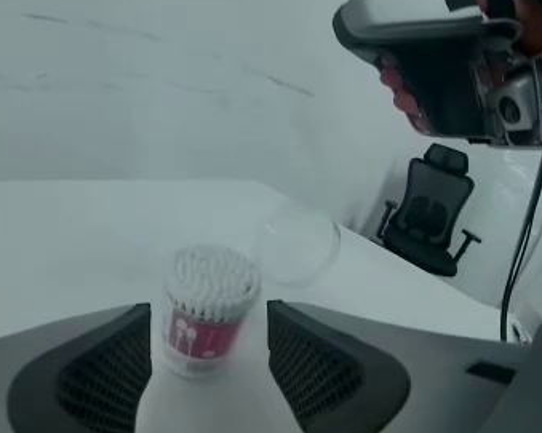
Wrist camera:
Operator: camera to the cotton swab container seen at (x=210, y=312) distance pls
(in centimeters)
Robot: 11.0 cm
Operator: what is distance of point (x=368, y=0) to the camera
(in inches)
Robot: 3.8 in
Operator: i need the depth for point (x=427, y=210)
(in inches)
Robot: 67.4 in
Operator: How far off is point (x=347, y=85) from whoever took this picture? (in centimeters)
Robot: 110.0 cm
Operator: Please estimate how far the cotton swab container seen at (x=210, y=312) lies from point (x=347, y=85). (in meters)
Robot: 1.273 m
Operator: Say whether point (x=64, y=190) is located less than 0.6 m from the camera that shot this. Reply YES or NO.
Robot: YES
